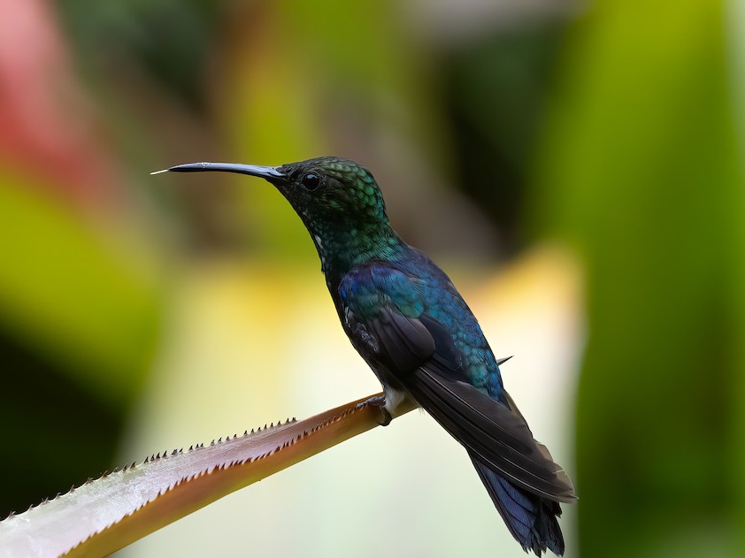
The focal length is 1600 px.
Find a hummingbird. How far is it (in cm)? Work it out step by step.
Location: (420, 339)
Endpoints: (289, 164), (564, 552)
Size in the image = √((564 − 289)² + (552 − 164)²) = 476 px
True size ≈ 8.7 cm
Depth = focal length × true size / size in the image = 1600 × 8.7 / 476 = 29.2 cm
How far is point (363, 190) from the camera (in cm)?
30.5
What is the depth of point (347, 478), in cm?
40.2
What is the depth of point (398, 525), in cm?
39.3
